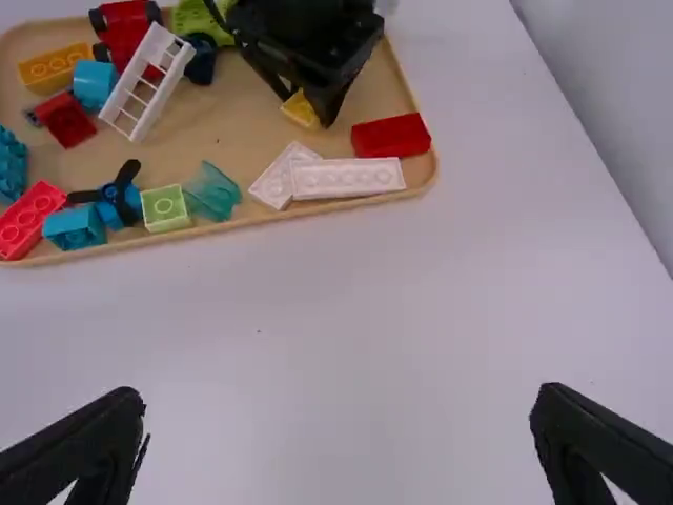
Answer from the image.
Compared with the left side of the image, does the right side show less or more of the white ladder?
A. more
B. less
B. less
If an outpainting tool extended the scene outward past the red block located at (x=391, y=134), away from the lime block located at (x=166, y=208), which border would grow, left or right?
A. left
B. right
B. right
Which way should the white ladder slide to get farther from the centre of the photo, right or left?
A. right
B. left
B. left
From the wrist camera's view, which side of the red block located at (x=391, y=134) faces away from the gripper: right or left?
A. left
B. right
B. right
